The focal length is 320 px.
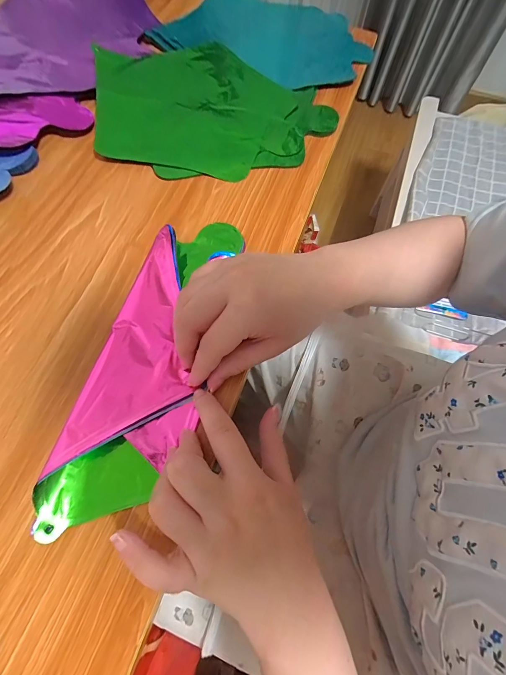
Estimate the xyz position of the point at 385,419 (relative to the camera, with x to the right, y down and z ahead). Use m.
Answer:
(0.160, 0.098, 0.381)

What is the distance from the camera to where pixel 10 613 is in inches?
7.54

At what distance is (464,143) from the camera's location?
0.93 m

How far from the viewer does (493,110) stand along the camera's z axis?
160.8cm

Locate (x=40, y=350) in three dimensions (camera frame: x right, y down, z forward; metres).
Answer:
(-0.174, 0.011, 0.258)

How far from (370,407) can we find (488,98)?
205.4 centimetres

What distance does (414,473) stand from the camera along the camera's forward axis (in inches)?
11.88

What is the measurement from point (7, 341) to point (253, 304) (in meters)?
0.21

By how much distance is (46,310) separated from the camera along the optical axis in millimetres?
272

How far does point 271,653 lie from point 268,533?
68 mm

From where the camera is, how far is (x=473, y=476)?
0.24m

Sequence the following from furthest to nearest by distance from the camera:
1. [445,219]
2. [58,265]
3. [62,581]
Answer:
[445,219] → [58,265] → [62,581]

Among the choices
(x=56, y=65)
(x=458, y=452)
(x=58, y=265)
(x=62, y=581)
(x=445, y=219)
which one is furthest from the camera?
(x=56, y=65)

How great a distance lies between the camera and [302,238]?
1.02m

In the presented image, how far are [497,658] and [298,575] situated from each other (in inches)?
4.58

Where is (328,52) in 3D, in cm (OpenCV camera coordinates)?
(10.8, -40.8, 45.4)

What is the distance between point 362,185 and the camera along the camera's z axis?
64.14 inches

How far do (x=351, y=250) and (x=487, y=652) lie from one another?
0.28 metres

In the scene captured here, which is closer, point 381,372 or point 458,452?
point 458,452

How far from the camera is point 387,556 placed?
30.8 cm

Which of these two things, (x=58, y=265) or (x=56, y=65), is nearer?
(x=58, y=265)

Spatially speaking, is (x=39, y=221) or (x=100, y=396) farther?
(x=39, y=221)

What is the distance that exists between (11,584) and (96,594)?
2.14 inches
